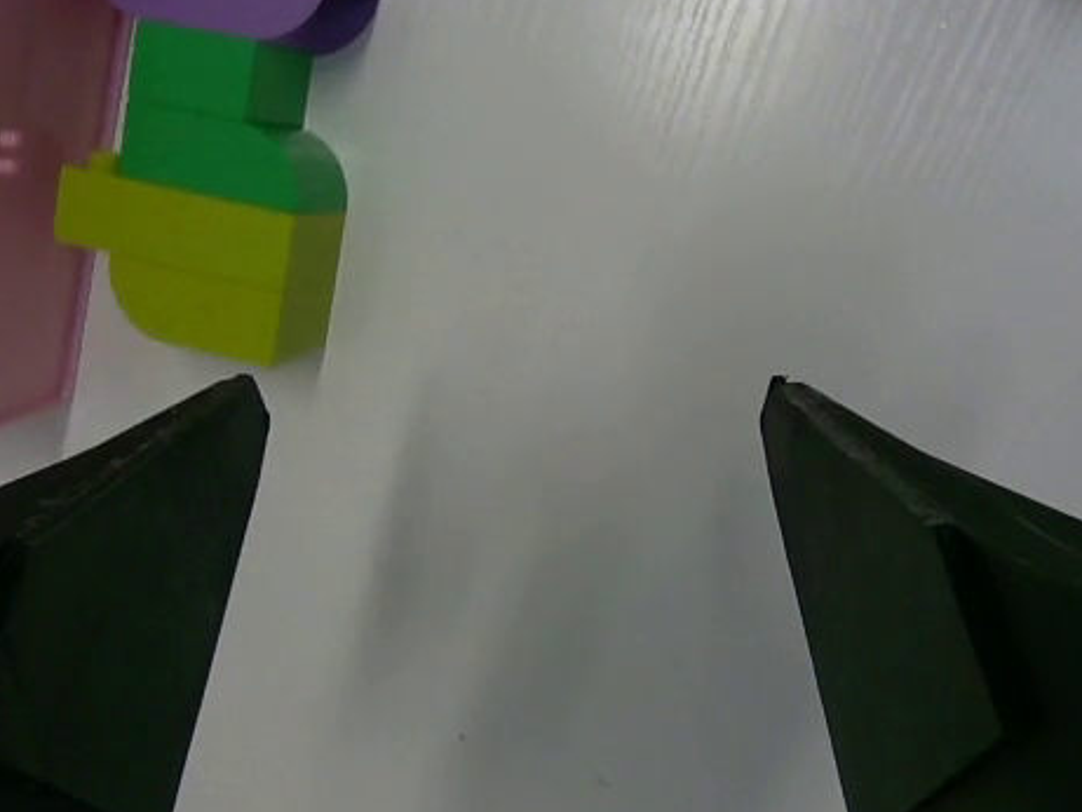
Can you confirm whether the green brick seen at [285, 172] is wider than 40mm?

No.

is a 8mm opening between the fingers wide enough for the green lego seen at [210, 73]?

No.

Would the green lego seen at [210, 73] have to shift to the right or to the left to be centred horizontally in the shot?

Right.

